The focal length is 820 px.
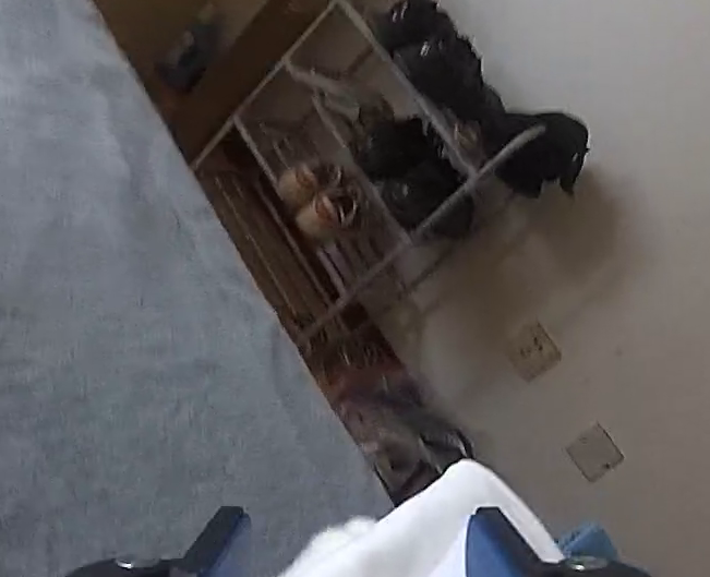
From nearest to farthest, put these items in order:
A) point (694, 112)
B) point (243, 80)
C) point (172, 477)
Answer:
point (172, 477)
point (694, 112)
point (243, 80)

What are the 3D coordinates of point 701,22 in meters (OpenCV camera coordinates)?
(0.540, -0.424, 1.148)

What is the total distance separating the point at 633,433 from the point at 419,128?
2.055 feet

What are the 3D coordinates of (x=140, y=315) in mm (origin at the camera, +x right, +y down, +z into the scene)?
(-137, 17, 509)

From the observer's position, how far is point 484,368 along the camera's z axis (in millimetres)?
1436

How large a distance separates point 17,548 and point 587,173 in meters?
1.128

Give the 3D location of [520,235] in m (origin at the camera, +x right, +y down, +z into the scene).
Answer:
(0.281, -0.092, 1.362)

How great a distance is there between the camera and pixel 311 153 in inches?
55.40

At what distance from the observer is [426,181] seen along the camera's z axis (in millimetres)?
1282

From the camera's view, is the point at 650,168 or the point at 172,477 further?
the point at 650,168

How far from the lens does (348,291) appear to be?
4.729ft

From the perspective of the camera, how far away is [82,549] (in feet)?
1.209

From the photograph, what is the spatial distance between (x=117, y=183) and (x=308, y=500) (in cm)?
26.6

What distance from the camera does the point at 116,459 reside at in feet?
1.385

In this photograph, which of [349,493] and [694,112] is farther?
[694,112]

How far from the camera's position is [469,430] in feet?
4.820

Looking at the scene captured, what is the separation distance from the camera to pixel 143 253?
21.57 inches

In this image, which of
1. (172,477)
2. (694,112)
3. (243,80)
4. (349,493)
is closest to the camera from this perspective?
(172,477)

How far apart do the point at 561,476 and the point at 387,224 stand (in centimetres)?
54.4

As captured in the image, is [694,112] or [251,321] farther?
[694,112]

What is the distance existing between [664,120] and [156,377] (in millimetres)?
999

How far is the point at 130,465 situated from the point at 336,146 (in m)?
1.001

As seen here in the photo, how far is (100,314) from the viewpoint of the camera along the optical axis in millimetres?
482
